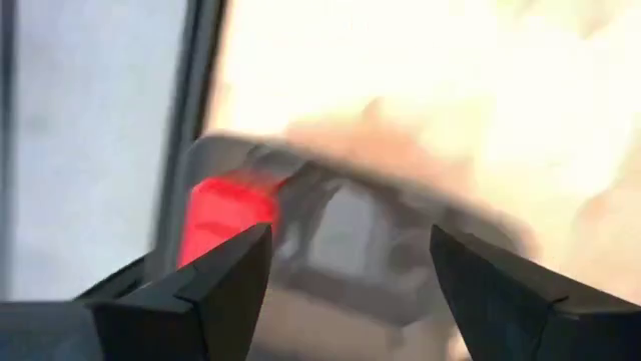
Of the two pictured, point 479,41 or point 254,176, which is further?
point 479,41

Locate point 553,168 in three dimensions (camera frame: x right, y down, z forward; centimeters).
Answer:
(16.6, -1.1, 23.3)

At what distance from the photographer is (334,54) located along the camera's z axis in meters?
0.23

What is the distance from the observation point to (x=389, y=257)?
0.26 metres

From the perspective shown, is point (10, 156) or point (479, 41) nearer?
point (479, 41)

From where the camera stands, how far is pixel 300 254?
0.849ft

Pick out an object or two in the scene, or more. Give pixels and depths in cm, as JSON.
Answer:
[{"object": "red boxy spice", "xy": [225, 217], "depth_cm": 17.0}]

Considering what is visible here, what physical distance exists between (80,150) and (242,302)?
0.28m

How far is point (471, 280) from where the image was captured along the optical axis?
3.32 inches

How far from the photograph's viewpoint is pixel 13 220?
11.80 inches

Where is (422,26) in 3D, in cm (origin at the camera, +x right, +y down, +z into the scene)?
(6.9, -10.9, 22.3)

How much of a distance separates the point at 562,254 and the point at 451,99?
145mm

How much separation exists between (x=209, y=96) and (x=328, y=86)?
0.09 metres

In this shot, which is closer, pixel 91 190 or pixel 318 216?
pixel 318 216

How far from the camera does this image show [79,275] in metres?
0.30

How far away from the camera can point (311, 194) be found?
0.25 m

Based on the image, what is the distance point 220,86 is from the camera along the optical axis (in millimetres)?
245

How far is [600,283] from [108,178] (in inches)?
15.99
